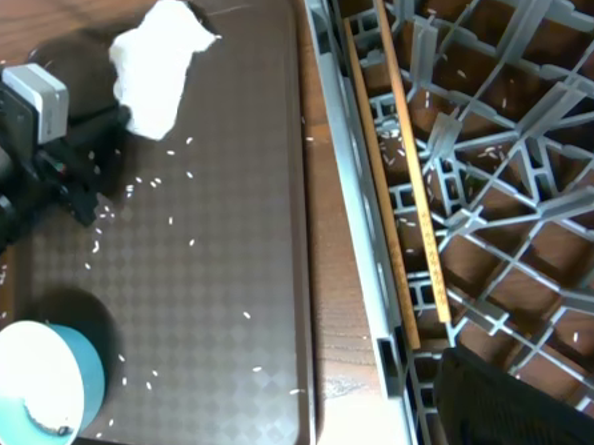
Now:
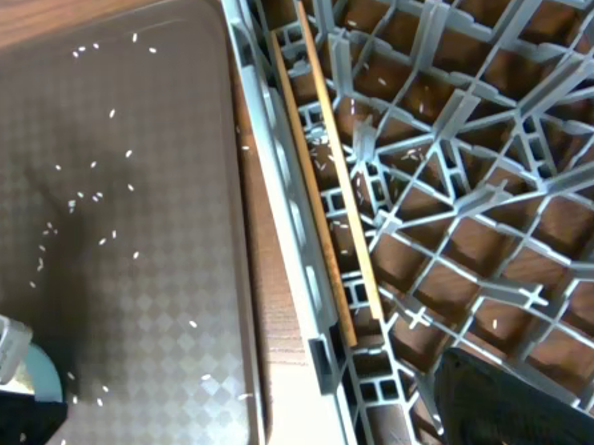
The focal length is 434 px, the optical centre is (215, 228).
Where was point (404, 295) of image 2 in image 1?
[474, 299]
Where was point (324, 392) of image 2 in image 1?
[391, 395]
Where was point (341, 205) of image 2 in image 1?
[411, 202]
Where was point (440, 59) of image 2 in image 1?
[531, 50]
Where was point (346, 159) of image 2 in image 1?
[419, 154]
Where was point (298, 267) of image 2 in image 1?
[370, 262]
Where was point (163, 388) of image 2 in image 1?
[212, 377]
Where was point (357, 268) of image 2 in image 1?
[425, 268]
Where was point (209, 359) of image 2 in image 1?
[261, 351]
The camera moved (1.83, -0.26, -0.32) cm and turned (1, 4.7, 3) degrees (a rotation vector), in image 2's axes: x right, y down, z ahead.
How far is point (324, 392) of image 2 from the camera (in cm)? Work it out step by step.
In image 1: (391, 395)
Lens distortion: small
Without the rotation = (391, 395) rotated by (-1, -4.7, -3) degrees = (360, 390)
Disparity in x = 360 - 324 = 36 px
Pixels from centre = 360 - 215 = 145 px
Depth = (focal length * move right - pixels from centre * move ahead) / disparity = (434 * 1.83 - 145 * (-0.32)) / 36 = (794.22 - (-46.4)) / 36 = 840.62 / 36 = 23.4 cm
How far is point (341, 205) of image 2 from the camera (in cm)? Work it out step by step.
In image 1: (411, 202)
Lens distortion: small
Without the rotation = (411, 202) rotated by (-1, -4.7, -3) degrees = (368, 201)
Disparity in x = 368 - 341 = 27 px
Pixels from centre = 368 - 215 = 153 px
Depth = (focal length * move right - pixels from centre * move ahead) / disparity = (434 * 1.83 - 153 * (-0.32)) / 27 = (794.22 - (-48.96)) / 27 = 843.18 / 27 = 31.2 cm
